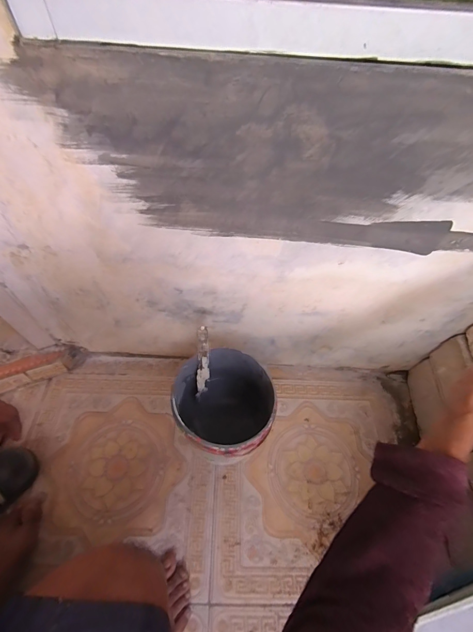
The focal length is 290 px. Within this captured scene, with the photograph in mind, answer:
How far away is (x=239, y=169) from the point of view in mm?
323

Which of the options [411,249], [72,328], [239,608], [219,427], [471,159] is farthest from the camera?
[219,427]

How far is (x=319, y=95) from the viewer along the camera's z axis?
26.1cm

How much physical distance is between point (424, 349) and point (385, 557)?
0.484m

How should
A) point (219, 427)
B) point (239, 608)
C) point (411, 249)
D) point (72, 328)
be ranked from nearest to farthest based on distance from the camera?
point (411, 249) < point (239, 608) < point (72, 328) < point (219, 427)

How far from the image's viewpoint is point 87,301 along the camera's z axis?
54.5 cm

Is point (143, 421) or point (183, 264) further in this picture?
point (143, 421)

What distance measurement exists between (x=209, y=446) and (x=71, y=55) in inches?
18.89

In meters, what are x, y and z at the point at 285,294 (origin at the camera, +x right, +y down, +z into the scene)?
(0.084, -0.037, 0.505)

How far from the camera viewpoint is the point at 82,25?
0.234m

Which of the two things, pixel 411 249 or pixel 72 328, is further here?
pixel 72 328

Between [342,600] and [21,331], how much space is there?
683 millimetres

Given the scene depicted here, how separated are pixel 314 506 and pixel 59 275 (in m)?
0.626

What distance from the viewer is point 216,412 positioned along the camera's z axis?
75.6 cm

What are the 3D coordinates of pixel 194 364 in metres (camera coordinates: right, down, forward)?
(-0.077, 0.090, 0.545)

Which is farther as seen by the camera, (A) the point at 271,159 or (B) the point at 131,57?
(A) the point at 271,159

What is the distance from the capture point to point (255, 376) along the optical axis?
0.574 meters

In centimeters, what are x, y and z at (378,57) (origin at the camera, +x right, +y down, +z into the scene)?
(11.6, -21.2, 24.0)

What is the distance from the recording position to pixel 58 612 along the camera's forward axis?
16.9 centimetres

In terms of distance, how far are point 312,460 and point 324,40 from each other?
0.655 metres

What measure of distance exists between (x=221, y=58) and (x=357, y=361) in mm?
631

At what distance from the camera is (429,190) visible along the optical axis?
32.9cm

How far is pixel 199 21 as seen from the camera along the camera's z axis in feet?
0.757
